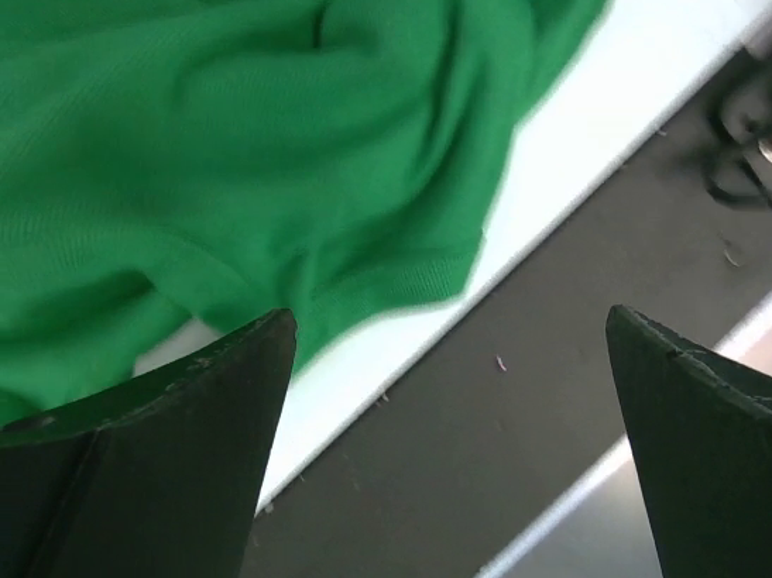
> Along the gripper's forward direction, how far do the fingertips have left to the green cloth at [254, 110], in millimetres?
Something like 70 millimetres.
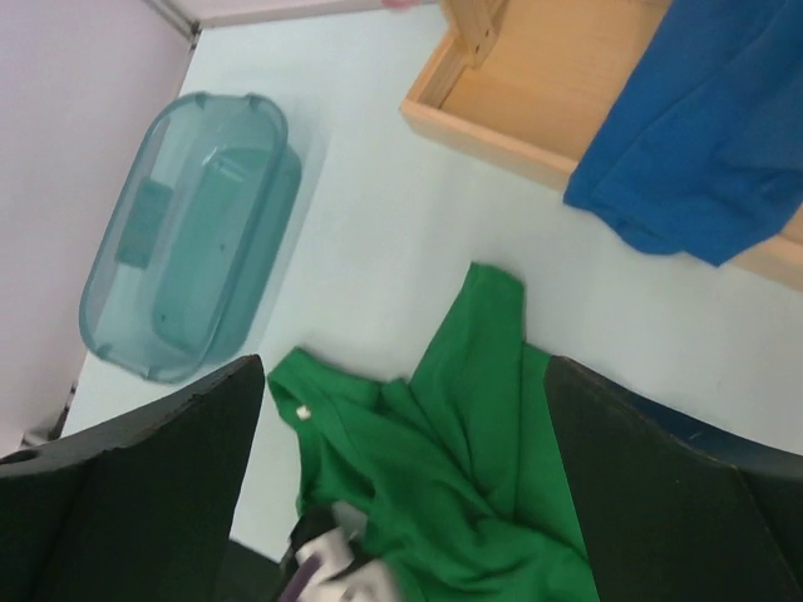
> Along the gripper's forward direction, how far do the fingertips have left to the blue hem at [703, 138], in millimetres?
Something like 273 millimetres.
